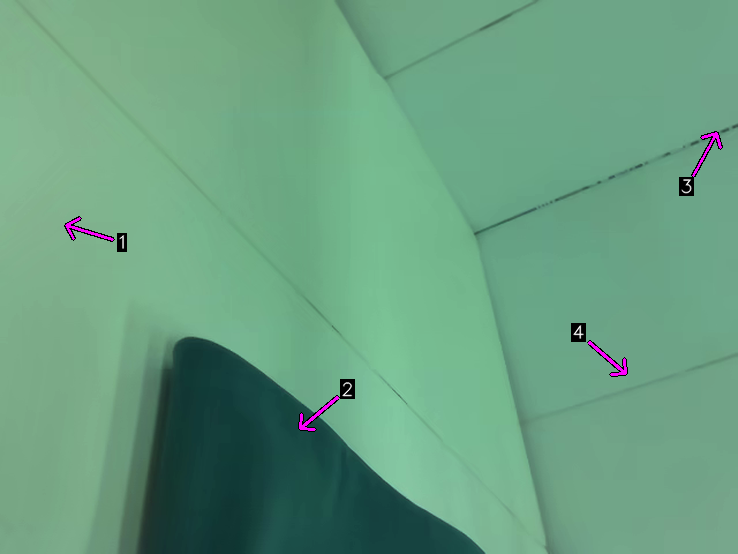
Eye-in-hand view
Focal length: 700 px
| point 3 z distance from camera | 117.2 centimeters. |
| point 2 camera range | 42.9 centimeters. |
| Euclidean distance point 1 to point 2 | 19.0 centimeters. |
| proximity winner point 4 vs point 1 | Point 1. |
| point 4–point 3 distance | 44.5 centimeters. |
